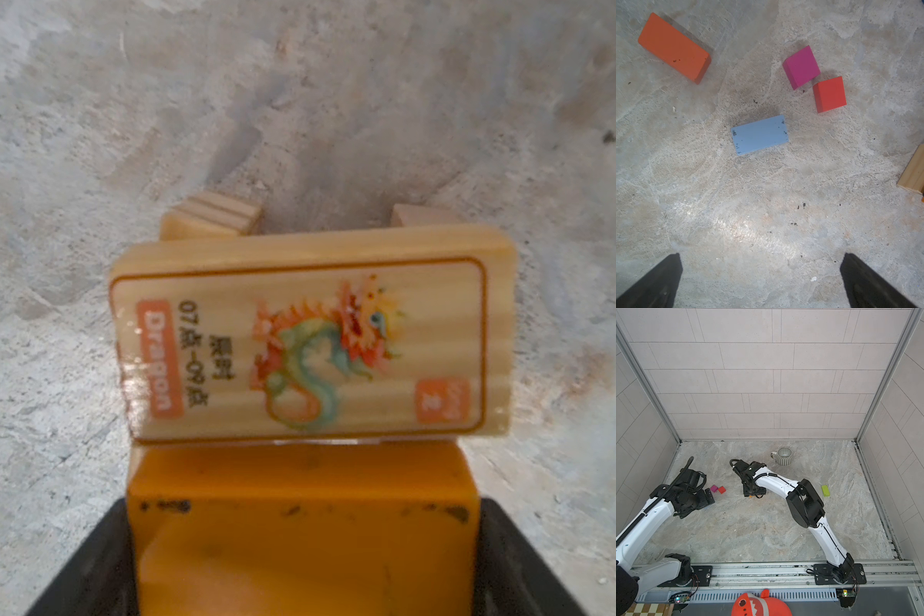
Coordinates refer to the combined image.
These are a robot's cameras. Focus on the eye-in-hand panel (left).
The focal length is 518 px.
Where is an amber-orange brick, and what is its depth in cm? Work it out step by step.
Pixel: (300, 542)
Edge pixels: (134, 545), (475, 541)
Size in pixels = sqrt((475 - 134)^2 + (545 - 541)^2) = 341 px
Physical size: about 5.4 cm
Distance from the camera = focal length * physical size / size in pixels = 518 * 5.4 / 341 = 8.2 cm
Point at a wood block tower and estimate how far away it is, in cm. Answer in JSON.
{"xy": [313, 342], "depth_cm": 7.8}
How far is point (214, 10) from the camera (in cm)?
11.0
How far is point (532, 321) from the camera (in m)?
0.122
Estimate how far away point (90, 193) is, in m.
0.120
